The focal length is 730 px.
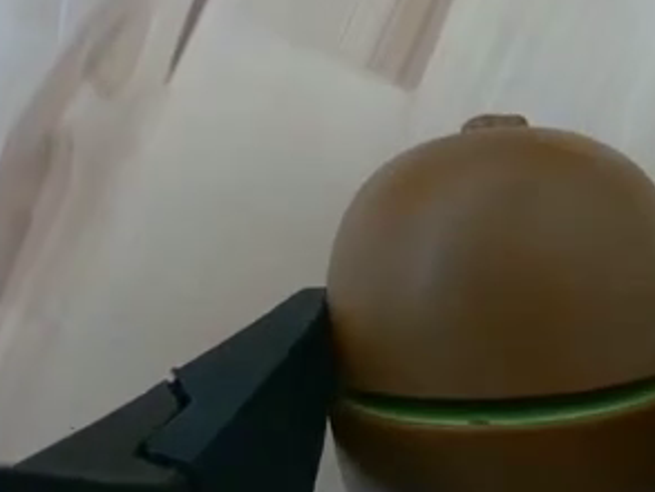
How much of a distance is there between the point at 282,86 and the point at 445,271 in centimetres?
7.2

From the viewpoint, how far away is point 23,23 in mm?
156

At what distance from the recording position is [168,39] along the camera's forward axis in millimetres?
154

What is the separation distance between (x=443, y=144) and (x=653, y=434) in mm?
48

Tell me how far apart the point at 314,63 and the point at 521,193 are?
0.069m

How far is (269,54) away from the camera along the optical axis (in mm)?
150

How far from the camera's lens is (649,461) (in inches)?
3.50

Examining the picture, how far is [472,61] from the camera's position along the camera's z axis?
0.463 ft

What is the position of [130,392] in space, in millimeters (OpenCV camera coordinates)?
(-37, 28, 147)

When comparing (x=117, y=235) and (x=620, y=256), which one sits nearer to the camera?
(x=620, y=256)

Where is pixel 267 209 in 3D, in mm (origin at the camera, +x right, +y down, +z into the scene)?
(-12, -8, 149)

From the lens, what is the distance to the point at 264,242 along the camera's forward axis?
0.149m

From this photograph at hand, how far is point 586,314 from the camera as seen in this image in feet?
0.289

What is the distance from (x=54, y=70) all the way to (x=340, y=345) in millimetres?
94

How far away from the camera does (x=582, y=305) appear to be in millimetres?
88

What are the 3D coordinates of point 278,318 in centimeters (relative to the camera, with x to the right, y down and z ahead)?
(-0.6, 0.9, 9.6)

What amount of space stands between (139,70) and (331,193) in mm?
48

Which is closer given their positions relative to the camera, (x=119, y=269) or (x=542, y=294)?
(x=542, y=294)

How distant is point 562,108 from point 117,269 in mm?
94

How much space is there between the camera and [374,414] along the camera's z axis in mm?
97

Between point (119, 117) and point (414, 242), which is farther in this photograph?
point (119, 117)
